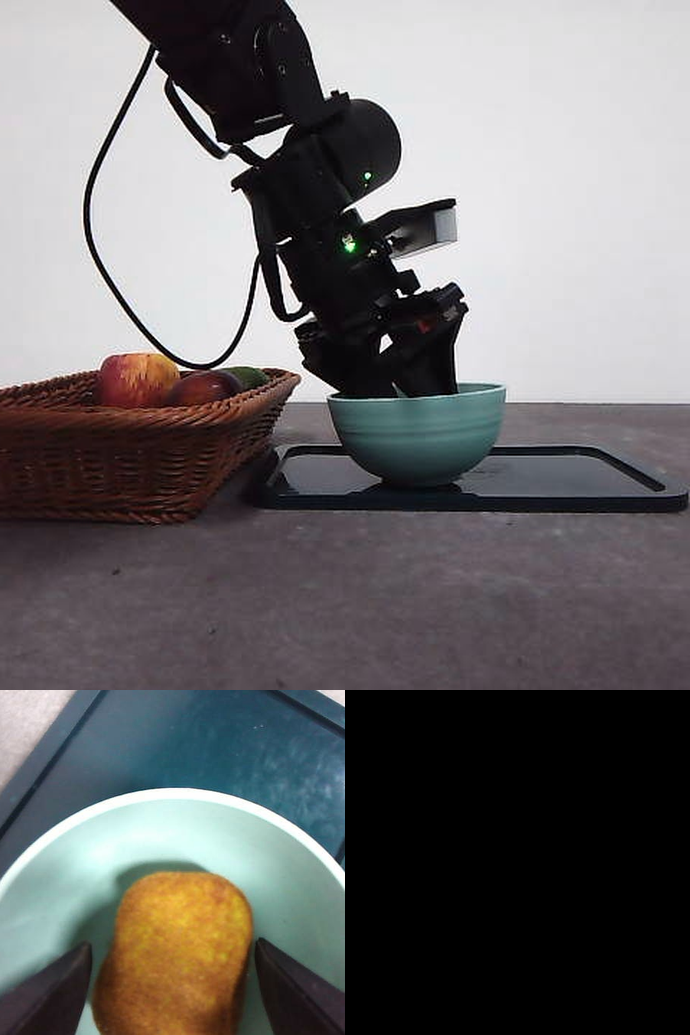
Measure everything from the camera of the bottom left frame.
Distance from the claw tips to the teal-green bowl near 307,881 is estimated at 2 inches.
